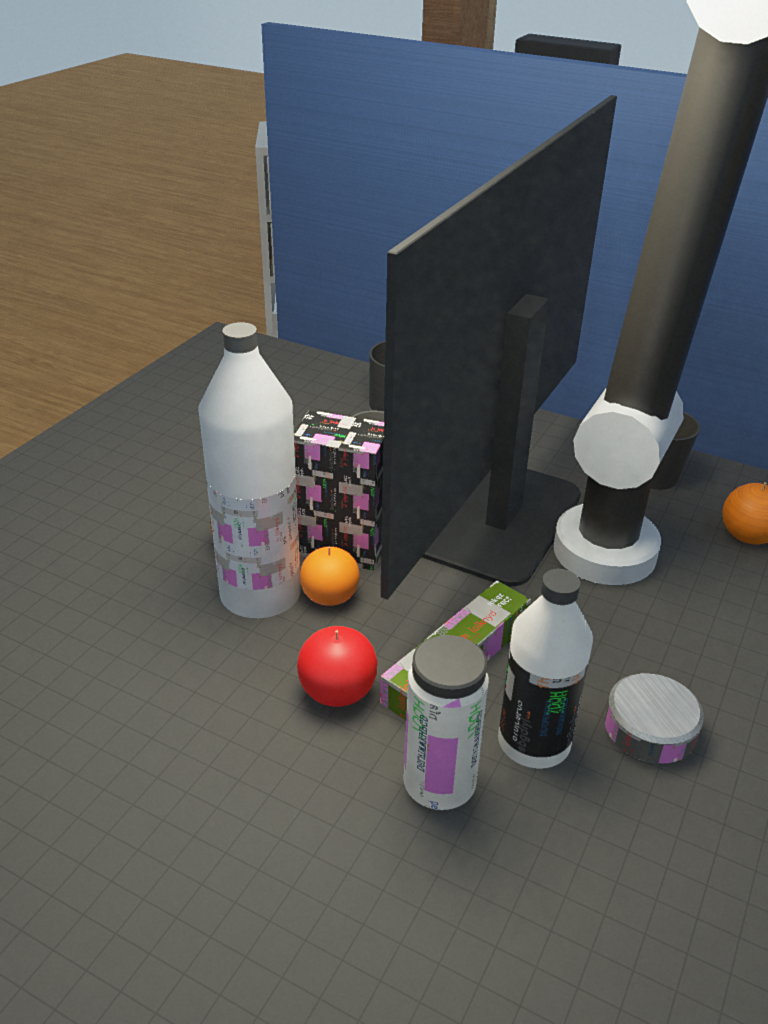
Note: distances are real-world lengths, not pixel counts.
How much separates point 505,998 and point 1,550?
0.727m

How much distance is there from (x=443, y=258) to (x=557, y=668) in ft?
1.142

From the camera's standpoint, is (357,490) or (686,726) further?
(357,490)

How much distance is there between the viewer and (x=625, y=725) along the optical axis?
2.791ft

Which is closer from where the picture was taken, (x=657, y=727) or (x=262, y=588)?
(x=657, y=727)

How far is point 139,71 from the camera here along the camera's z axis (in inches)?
234.20

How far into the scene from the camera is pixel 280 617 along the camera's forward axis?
100.3 cm

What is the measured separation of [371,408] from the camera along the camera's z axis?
53.15 inches

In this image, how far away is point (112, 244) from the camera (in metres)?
3.639

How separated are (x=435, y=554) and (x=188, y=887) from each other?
1.513 feet

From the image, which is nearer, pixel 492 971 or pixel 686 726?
pixel 492 971

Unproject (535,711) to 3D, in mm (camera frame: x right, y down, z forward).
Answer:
(129, 170, 809)

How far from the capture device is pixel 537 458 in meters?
1.256

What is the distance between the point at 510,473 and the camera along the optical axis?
1.065 meters

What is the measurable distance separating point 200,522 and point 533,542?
39.4cm

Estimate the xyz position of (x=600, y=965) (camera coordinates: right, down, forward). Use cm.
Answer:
(16.1, 33.8, 70.7)

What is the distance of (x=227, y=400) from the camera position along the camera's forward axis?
86.0 centimetres
